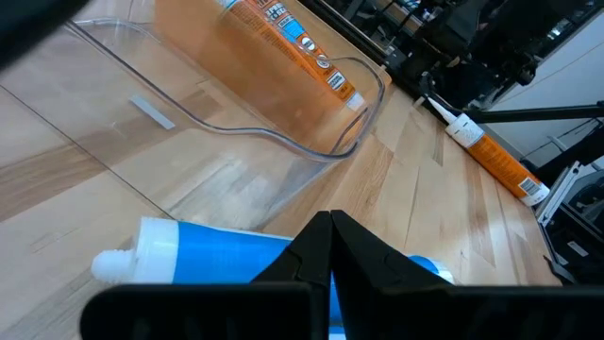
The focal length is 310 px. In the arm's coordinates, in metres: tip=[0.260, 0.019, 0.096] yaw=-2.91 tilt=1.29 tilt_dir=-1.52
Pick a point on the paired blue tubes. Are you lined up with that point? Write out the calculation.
Paired blue tubes: pixel (218, 260)
Where the gripper would land if lowered straight down: (216, 336)
Error right in the picture ≈ -0.020 m
Error up in the picture ≈ 0.017 m
Picture right, in the arm's axes = (cos(yaw), sin(yaw)) = (cos(-2.91), sin(-2.91)) = (-0.973, -0.230)
Picture up, in the arm's axes = (-sin(yaw), cos(yaw)) = (0.230, -0.973)
Move = error right × picture right + error up × picture up = -0.020 × (-0.973, -0.230) + 0.017 × (0.230, -0.973) = (0.023, -0.012) m
New position = tip + move = (0.260, 0.019) + (0.023, -0.012) = (0.283, 0.007) m
Length of the move = √(0.023² + (-0.012)²) = 0.026 m
Lined up (within 0.02 m)? 0.026 ≥ 0.02, so no
